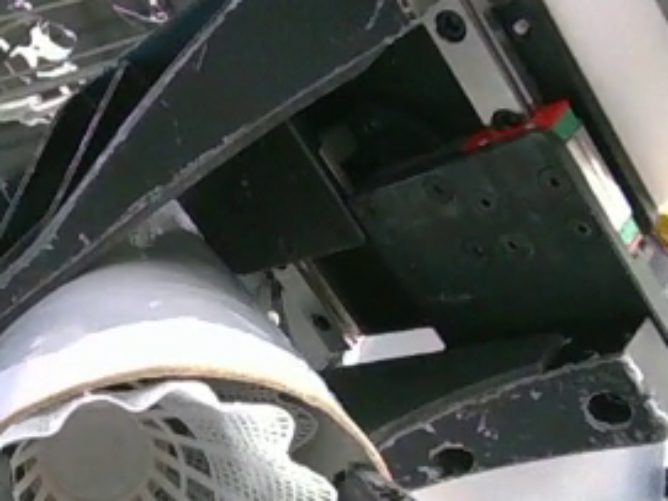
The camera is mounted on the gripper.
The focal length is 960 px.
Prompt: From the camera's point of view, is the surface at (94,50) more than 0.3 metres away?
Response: yes

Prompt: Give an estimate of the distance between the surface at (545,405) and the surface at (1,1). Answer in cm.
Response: Roughly 43.1 centimetres.

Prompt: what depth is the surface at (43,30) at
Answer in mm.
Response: 533 millimetres.

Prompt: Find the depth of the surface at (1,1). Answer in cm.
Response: Close to 51.8 centimetres.

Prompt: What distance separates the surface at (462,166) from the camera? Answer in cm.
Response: Estimated at 18.2 centimetres.

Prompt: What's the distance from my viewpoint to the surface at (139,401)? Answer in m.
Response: About 0.126 metres from the camera.

